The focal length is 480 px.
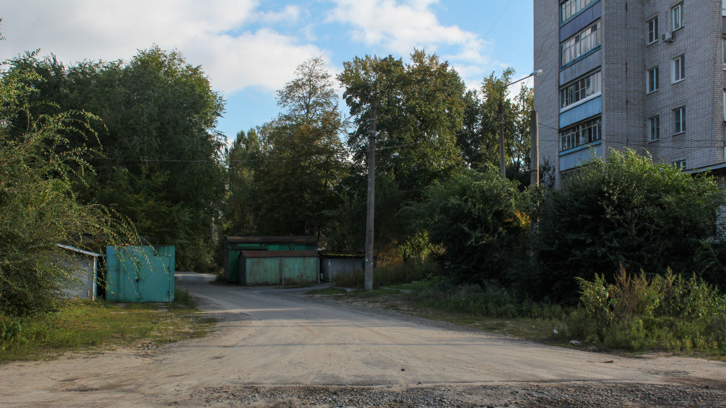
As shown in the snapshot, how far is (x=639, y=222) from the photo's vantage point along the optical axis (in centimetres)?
1428

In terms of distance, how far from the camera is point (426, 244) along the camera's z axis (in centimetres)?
3066

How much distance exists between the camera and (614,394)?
568 cm

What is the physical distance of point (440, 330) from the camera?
1195cm

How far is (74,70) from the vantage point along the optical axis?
28547mm

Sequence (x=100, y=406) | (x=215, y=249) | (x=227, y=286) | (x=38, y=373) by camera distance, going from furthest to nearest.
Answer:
1. (x=215, y=249)
2. (x=227, y=286)
3. (x=38, y=373)
4. (x=100, y=406)

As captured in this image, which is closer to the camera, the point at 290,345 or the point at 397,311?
the point at 290,345

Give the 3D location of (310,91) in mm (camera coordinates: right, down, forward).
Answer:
(-5039, -10833, 46469)

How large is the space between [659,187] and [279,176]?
102 ft

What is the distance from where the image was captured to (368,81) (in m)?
39.4

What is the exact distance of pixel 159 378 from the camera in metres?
6.67

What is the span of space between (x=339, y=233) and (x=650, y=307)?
84.4 ft

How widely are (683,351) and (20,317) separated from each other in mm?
12056

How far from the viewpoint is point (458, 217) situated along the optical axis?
20.0 m

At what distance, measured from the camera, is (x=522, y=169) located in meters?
44.4

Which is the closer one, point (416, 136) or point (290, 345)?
point (290, 345)

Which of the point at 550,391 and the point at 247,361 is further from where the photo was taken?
the point at 247,361

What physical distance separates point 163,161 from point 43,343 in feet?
68.9

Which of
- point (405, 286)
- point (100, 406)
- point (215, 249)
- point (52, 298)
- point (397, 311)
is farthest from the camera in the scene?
point (215, 249)

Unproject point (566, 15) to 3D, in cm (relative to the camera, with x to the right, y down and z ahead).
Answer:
(1278, -1188, 3031)

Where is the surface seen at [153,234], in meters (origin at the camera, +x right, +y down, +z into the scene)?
(-10.84, 1.56, 24.95)

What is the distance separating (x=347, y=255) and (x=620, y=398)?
2993 cm

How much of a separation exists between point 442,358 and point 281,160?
3547cm
